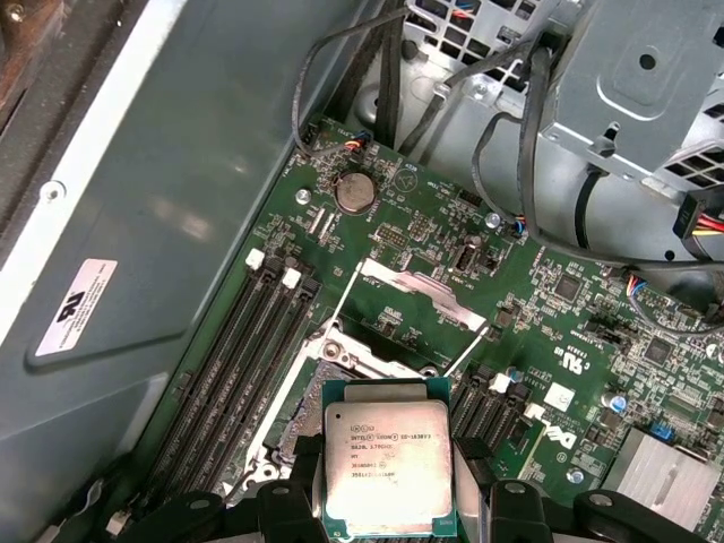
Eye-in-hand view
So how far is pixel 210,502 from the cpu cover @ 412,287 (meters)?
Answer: approx 0.153m
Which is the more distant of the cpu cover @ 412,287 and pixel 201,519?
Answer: The cpu cover @ 412,287 is the farther one.
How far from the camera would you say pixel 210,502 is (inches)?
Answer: Roughly 4.1in from the viewpoint.
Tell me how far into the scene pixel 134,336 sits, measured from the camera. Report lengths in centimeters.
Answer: Maybe 17.3cm.
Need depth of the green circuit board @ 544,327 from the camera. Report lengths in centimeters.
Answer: 23.5cm from the camera.
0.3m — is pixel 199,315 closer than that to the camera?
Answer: yes
